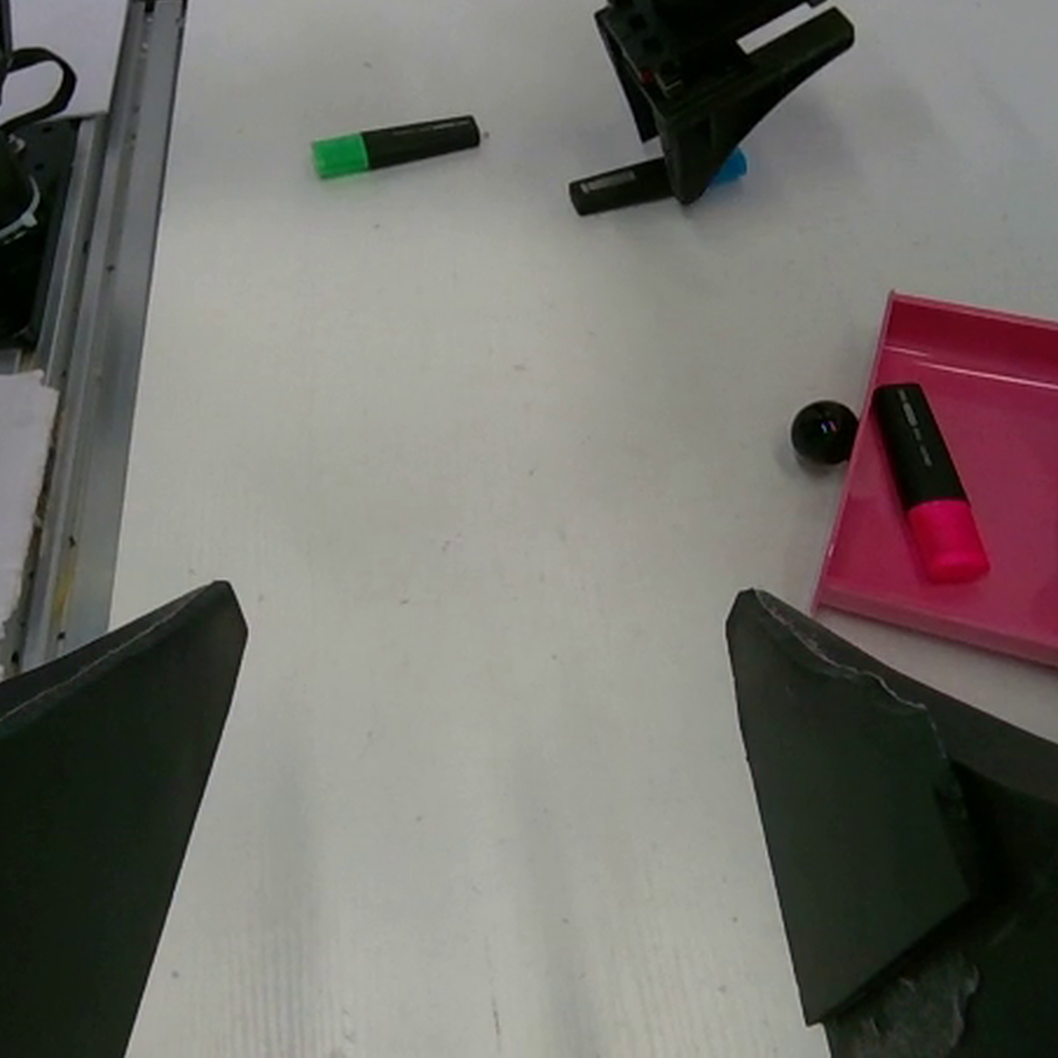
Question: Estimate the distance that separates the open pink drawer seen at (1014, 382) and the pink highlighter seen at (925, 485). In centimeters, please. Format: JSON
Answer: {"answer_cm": 9.5}

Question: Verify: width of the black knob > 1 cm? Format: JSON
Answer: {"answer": true}

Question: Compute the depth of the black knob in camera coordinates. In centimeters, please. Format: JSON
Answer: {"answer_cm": 41.4}

